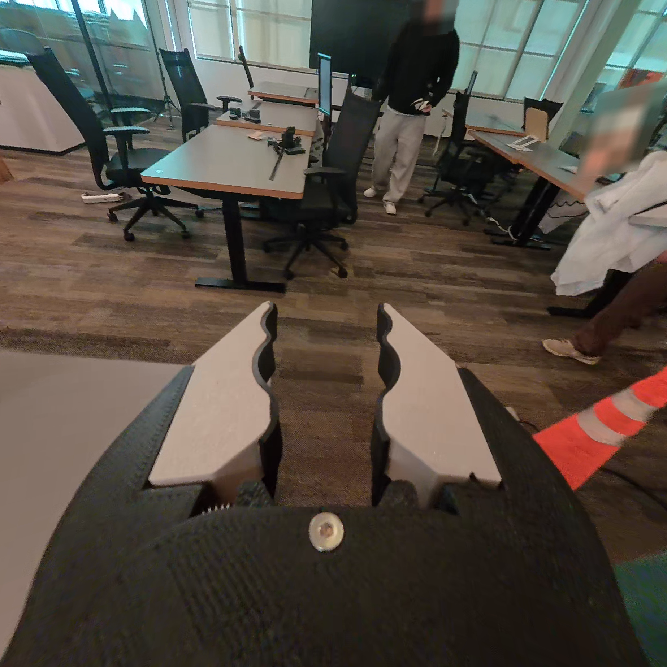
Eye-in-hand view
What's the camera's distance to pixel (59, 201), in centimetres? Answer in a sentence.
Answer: Pixel (59, 201) appears at a camera distance of 241.3 centimetres.
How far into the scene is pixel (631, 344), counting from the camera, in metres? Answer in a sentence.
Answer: Pixel (631, 344) appears at a camera distance of 1.925 metres.
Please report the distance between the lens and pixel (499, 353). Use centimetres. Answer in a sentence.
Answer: Pixel (499, 353) has a depth from the camera of 172.9 centimetres.
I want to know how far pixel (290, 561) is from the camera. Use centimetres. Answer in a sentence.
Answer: Measured from the camera, pixel (290, 561) is 4.6 centimetres away.
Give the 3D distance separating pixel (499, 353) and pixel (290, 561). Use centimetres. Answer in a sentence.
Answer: A straight line from pixel (499, 353) to pixel (290, 561) would be 194.8 centimetres long.
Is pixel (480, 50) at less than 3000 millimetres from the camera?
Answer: No.
